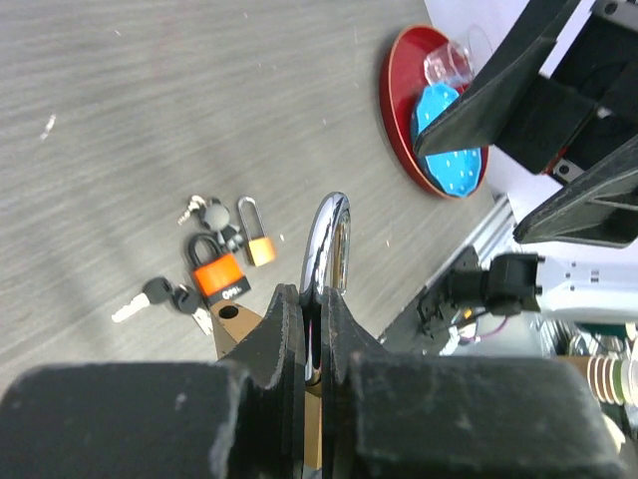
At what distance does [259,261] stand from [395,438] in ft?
1.28

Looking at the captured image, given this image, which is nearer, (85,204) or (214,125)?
(85,204)

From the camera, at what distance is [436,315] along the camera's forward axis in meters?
0.61

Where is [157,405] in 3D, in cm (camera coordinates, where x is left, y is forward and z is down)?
(1.3, 3.2, 1.3)

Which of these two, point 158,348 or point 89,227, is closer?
point 89,227

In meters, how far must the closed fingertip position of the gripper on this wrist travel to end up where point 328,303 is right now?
0.03

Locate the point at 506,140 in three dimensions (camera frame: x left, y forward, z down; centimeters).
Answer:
(-12.0, 24.9, -6.5)

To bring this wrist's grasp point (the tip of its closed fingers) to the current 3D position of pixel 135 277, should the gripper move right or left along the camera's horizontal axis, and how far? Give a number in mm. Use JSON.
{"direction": "left", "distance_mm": 160}

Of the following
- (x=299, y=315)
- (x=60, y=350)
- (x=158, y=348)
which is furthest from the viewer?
(x=158, y=348)

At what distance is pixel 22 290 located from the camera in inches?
11.45

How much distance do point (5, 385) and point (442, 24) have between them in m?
0.84

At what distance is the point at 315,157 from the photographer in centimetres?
49.9

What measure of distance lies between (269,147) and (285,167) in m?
0.03

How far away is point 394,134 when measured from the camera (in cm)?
58.4

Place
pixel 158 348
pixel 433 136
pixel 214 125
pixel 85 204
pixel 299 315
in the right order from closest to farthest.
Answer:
pixel 299 315 → pixel 433 136 → pixel 85 204 → pixel 158 348 → pixel 214 125

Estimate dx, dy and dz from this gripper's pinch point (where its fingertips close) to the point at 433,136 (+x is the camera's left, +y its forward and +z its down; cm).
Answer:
(-6.6, 6.6, -7.6)

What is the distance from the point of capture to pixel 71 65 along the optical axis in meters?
0.33

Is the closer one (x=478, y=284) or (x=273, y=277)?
(x=273, y=277)

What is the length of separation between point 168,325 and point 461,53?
61.1 cm

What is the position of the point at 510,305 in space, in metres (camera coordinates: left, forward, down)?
(-0.274, 0.559, 0.092)

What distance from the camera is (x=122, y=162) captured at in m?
0.35

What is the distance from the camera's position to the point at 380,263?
0.56 meters

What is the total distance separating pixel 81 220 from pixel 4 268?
6.3cm

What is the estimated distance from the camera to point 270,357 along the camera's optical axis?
0.256ft

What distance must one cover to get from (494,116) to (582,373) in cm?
79.3

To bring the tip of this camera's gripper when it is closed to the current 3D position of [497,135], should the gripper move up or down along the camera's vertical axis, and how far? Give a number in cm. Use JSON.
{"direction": "up", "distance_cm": 8.6}

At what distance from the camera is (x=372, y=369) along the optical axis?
0.04 m
